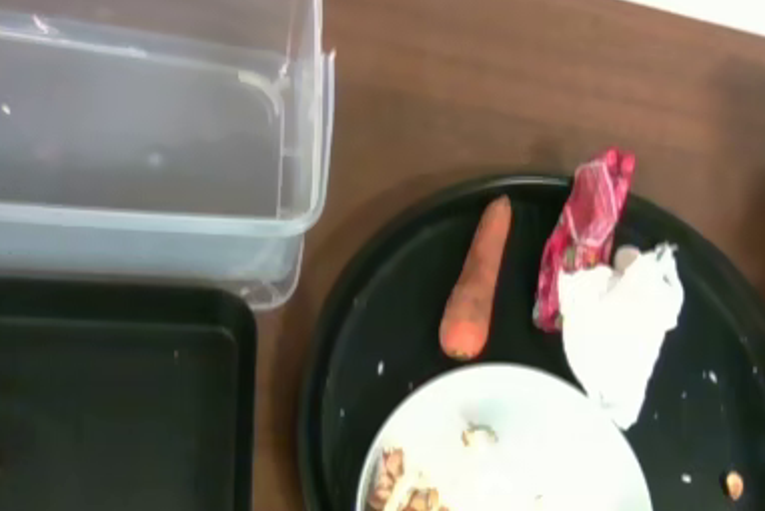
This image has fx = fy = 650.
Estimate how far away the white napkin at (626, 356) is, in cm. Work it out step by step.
Real size ≈ 12.1 cm
Opposite edges: (616, 256), (633, 421)
Apparent size = sqrt((633 - 616)^2 + (421 - 256)^2) = 166 px
Distance from the camera = focal length * real size / apparent size = 650 * 12.1 / 166 = 47.4 cm
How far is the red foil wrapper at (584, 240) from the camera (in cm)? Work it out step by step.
Real size ≈ 4.3 cm
Opposite edges: (552, 232), (610, 247)
Apparent size = sqrt((610 - 552)^2 + (247 - 232)^2) = 60 px
Distance from the camera = focal length * real size / apparent size = 650 * 4.3 / 60 = 46.6 cm
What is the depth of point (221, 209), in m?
0.42
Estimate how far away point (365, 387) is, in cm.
40.6
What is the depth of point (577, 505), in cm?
40.9
